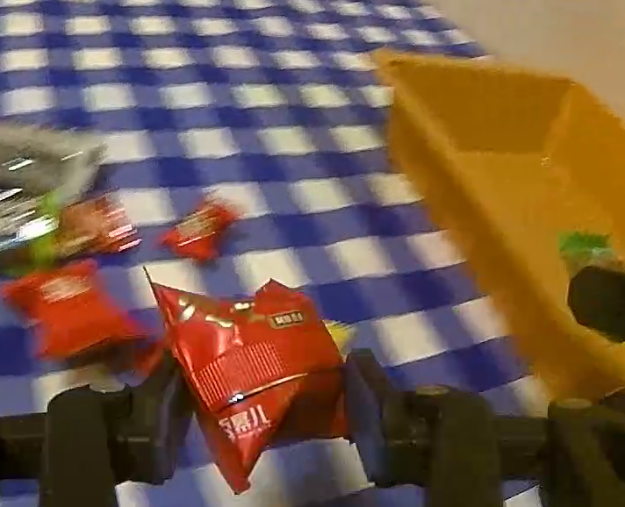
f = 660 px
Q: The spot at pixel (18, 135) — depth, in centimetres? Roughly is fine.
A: ~33 cm
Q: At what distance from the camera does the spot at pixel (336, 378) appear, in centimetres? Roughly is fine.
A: ~14 cm
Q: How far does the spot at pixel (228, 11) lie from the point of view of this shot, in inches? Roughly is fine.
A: ~22 in
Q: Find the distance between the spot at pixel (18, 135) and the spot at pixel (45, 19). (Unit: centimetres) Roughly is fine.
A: ~19 cm
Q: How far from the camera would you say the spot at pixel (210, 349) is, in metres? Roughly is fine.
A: ~0.13 m
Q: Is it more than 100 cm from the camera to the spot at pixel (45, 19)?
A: nope
